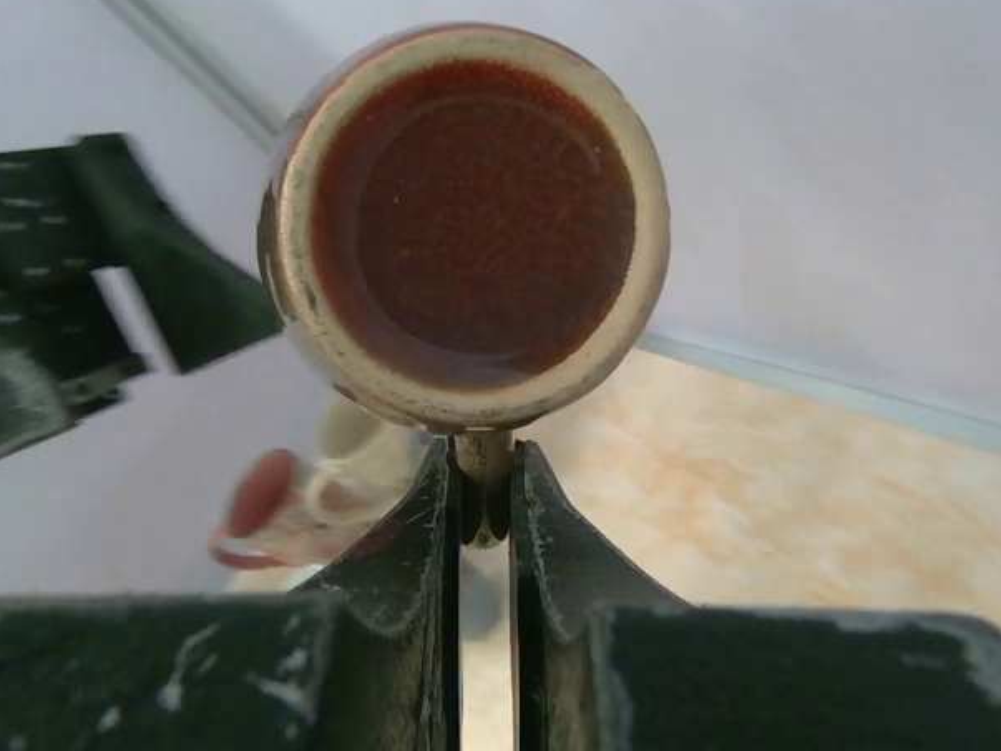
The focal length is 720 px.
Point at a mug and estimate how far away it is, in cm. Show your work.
Location: (467, 206)
Endpoints: (284, 316), (648, 134)
Size in the image = sqrt((648 - 284)^2 + (316 - 134)^2) = 407 px
True size ≈ 5.5 cm
Distance from the camera = focal length * true size / size in the image = 720 * 5.5 / 407 = 9.7 cm
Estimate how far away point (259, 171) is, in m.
0.76
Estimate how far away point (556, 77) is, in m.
0.10
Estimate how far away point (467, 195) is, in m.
0.10
